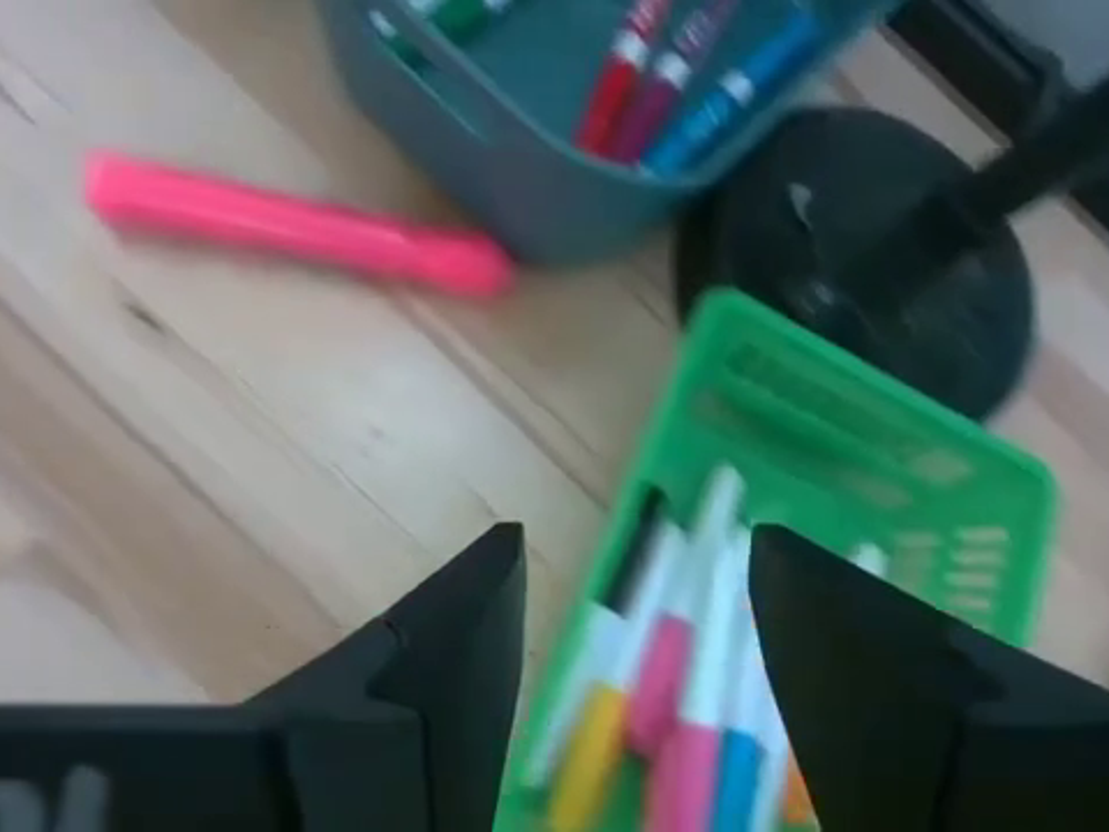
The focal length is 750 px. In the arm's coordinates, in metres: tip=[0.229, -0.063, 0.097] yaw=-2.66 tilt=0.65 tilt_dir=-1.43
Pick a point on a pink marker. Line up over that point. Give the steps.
Pink marker: pixel (153, 197)
Where the gripper would land: (511, 579)
Offset right in the picture ≈ -0.105 m
Offset up in the picture ≈ 0.102 m
Picture right, in the arm's axes = (cos(yaw), sin(yaw)) = (cos(-2.66), sin(-2.66)) = (-0.886, -0.463)
Picture up, in the arm's axes = (-sin(yaw), cos(yaw)) = (0.463, -0.886)
Move = offset right × picture right + offset up × picture up = -0.105 × (-0.886, -0.463) + 0.102 × (0.463, -0.886) = (0.140, -0.042) m
New position = tip + move = (0.229, -0.063) + (0.140, -0.042) = (0.369, -0.105) m
Distance to move = √(0.140² + (-0.042)²) = 0.146 m
Lined up before the move (within 0.02 m)? 0.146 ≥ 0.02, so no
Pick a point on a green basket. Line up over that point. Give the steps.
Green basket: pixel (872, 470)
Where the gripper would land: (511, 579)
Offset right in the picture ≈ 0.112 m
Offset up in the picture ≈ 0.034 m
Picture right, in the arm's axes = (cos(yaw), sin(yaw)) = (cos(-2.66), sin(-2.66)) = (-0.886, -0.463)
Picture up, in the arm's axes = (-sin(yaw), cos(yaw)) = (0.463, -0.886)
Move = offset right × picture right + offset up × picture up = 0.112 × (-0.886, -0.463) + 0.034 × (0.463, -0.886) = (-0.083, -0.082) m
New position = tip + move = (0.229, -0.063) + (-0.083, -0.082) = (0.146, -0.145) m
Distance to move = √((-0.083)² + (-0.082)²) = 0.117 m
Lined up before the move (within 0.02 m)? 0.117 ≥ 0.02, so no
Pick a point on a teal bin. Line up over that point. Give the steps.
Teal bin: pixel (477, 105)
Where the gripper would land: (511, 579)
Offset right in the picture ≈ -0.020 m
Offset up in the picture ≈ 0.110 m
Picture right, in the arm's axes = (cos(yaw), sin(yaw)) = (cos(-2.66), sin(-2.66)) = (-0.886, -0.463)
Picture up, in the arm's axes = (-sin(yaw), cos(yaw)) = (0.463, -0.886)
Move = offset right × picture right + offset up × picture up = -0.020 × (-0.886, -0.463) + 0.110 × (0.463, -0.886) = (0.069, -0.088) m
New position = tip + move = (0.229, -0.063) + (0.069, -0.088) = (0.298, -0.151) m
Distance to move = √(0.069² + (-0.088)²) = 0.112 m
Lined up before the move (within 0.02 m)? 0.112 ≥ 0.02, so no
